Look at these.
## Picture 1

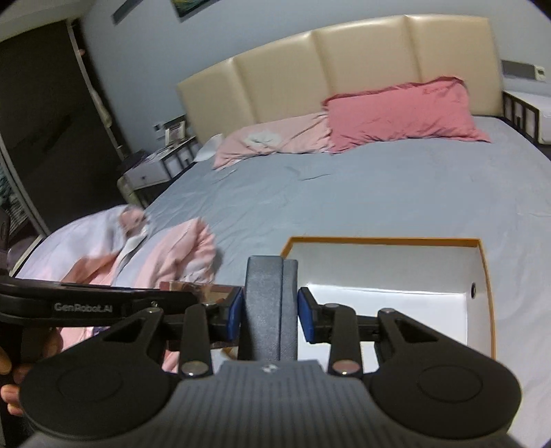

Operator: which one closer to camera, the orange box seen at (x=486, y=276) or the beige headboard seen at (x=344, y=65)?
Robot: The orange box
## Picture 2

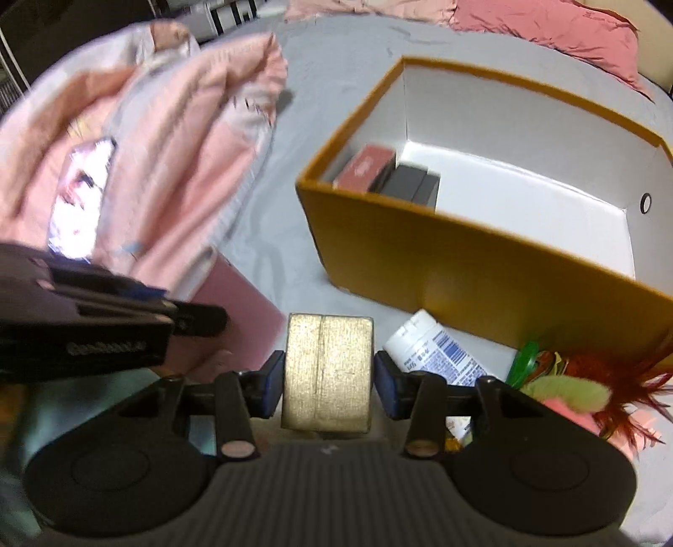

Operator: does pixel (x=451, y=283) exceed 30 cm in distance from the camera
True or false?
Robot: False
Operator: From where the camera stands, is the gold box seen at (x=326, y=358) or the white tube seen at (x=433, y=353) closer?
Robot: The gold box
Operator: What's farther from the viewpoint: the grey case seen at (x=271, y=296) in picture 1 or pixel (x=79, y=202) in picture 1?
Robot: Pixel (x=79, y=202) in picture 1
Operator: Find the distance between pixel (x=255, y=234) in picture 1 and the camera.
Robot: 68.2 cm
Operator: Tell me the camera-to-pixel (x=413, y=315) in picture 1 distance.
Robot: 34.2 cm
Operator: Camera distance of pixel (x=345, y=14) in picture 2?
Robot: 80.3 cm
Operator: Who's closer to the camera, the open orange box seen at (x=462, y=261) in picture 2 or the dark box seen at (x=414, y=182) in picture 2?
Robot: The open orange box
